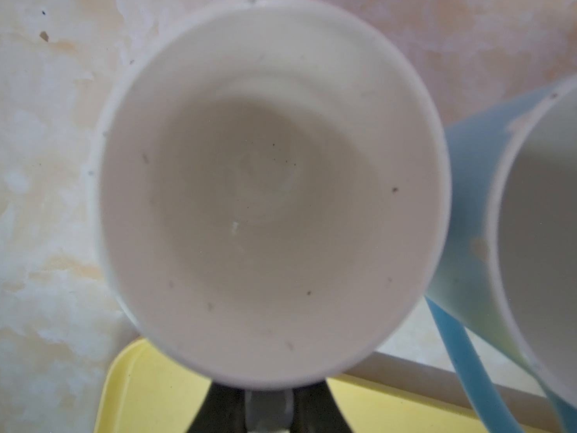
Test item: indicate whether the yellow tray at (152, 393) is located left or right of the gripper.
left

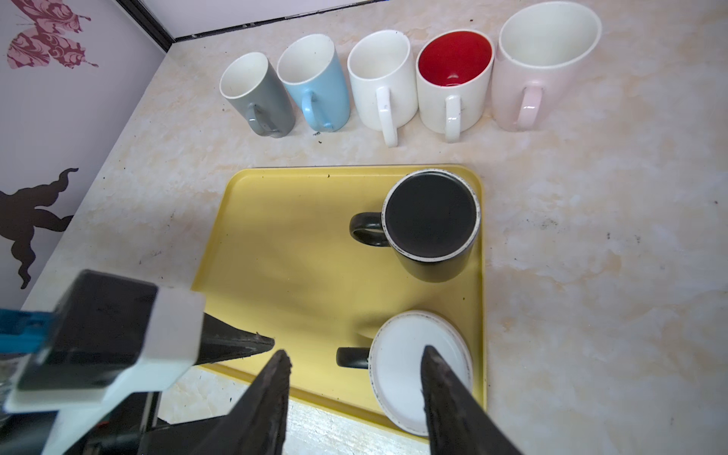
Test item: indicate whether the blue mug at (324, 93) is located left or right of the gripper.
left

